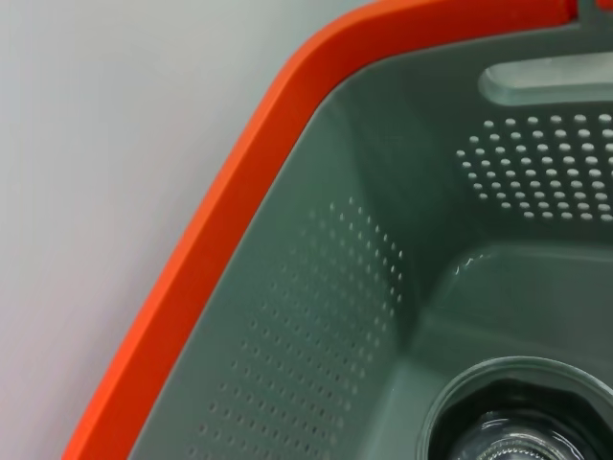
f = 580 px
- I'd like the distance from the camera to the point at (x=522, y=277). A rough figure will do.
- Approximately 0.36 metres
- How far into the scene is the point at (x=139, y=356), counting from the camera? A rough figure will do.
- Approximately 0.23 metres
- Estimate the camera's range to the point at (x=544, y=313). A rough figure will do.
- Approximately 0.34 metres
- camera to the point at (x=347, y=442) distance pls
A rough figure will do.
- Approximately 0.35 metres
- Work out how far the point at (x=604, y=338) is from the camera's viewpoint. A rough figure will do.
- Approximately 0.32 metres
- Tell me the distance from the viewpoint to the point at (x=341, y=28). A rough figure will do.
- Approximately 0.26 metres
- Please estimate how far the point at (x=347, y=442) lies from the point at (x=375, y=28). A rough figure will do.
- Approximately 0.23 metres
